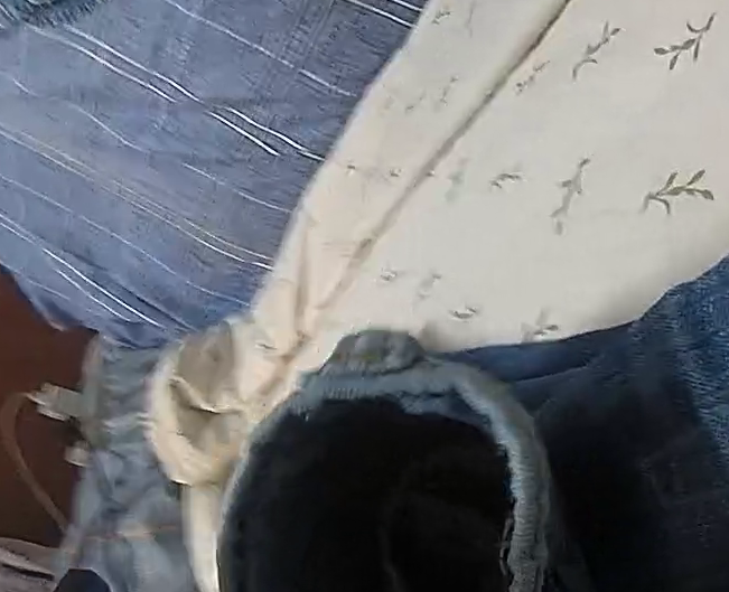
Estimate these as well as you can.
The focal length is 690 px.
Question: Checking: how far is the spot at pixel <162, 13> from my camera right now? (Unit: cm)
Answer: 47.9 cm

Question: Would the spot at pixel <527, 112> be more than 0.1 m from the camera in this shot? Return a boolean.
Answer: true

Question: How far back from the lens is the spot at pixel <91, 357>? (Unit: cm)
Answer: 90.1 cm

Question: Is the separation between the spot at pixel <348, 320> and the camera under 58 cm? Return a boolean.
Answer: true

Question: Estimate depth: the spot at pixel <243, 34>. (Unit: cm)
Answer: 47.0 cm

